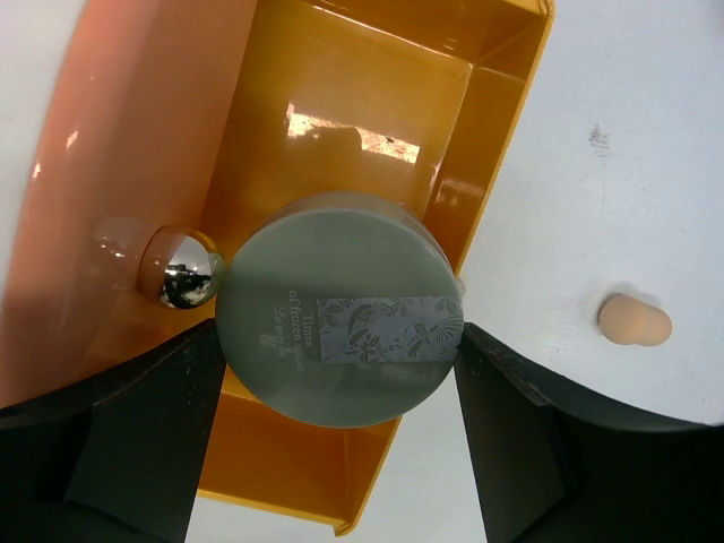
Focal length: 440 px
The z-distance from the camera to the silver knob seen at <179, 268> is 12 centimeters.
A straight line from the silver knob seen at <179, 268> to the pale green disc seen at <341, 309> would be 5 centimeters long.
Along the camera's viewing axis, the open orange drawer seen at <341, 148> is 23 centimeters out.
